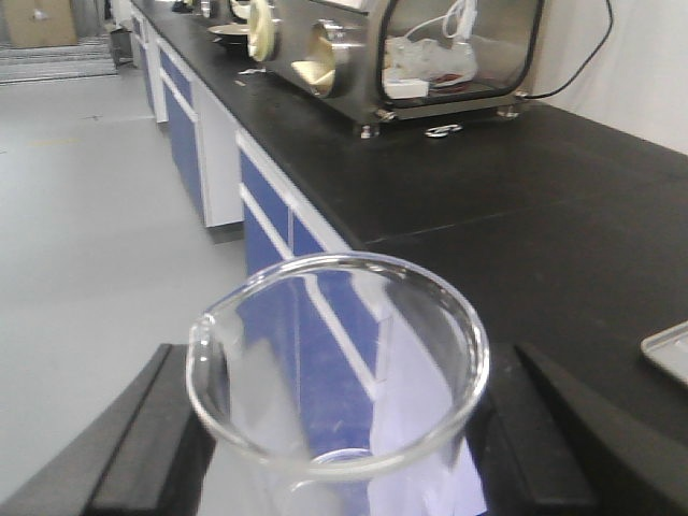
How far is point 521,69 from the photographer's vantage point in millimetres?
1167

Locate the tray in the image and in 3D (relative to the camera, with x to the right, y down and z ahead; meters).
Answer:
(670, 355), at (0.324, 0.112, 0.541)

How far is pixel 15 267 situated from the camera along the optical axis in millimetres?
2038

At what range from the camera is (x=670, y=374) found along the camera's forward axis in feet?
1.699

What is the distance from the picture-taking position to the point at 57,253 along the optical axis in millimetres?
2123

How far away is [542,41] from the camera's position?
1157mm

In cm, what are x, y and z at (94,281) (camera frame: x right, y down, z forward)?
(-93.2, 13.6, 195.8)

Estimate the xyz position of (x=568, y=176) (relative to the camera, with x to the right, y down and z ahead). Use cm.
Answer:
(38.6, -11.8, 93.8)

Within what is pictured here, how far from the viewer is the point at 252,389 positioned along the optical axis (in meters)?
0.120

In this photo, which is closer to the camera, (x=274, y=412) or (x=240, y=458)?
(x=240, y=458)

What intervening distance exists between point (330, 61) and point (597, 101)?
0.614 m

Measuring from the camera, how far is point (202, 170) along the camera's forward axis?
198.7cm

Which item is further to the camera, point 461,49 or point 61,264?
point 61,264

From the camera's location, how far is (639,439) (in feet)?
0.256

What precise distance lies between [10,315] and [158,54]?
1.401 m

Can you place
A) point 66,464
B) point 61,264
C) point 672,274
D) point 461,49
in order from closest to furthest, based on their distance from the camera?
point 66,464
point 672,274
point 461,49
point 61,264

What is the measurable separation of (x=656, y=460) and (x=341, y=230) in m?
0.701

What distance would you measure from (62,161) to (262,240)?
216.6 cm
